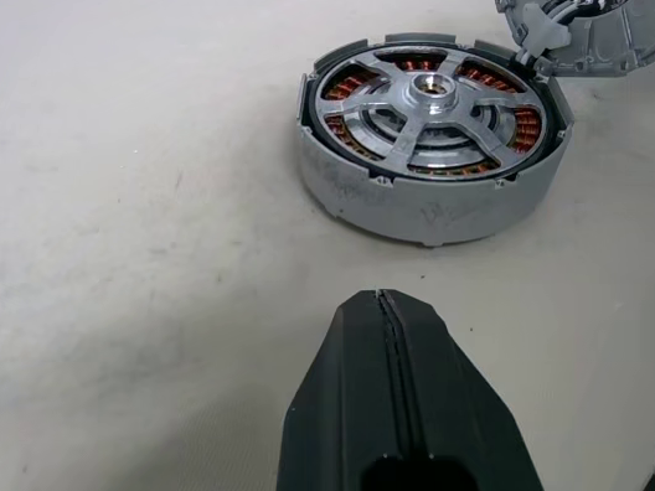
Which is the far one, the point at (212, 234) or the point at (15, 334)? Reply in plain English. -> Of the point at (212, 234) and the point at (15, 334), the one sitting further away is the point at (212, 234).
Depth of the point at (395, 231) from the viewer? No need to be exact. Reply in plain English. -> From where the picture was taken, the point at (395, 231) is about 15cm away.
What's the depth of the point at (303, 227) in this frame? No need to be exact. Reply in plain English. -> From where the picture was taken, the point at (303, 227) is about 16cm away.
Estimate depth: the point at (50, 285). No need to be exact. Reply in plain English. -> The camera's distance to the point at (50, 285) comes out to 14cm.
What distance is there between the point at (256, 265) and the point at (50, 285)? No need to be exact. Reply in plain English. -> distance from the point at (256, 265) to the point at (50, 285) is roughly 6cm
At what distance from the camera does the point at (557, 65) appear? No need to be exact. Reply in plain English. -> Relative to the camera, the point at (557, 65) sits at a depth of 16cm.
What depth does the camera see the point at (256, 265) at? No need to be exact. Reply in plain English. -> Relative to the camera, the point at (256, 265) sits at a depth of 15cm.
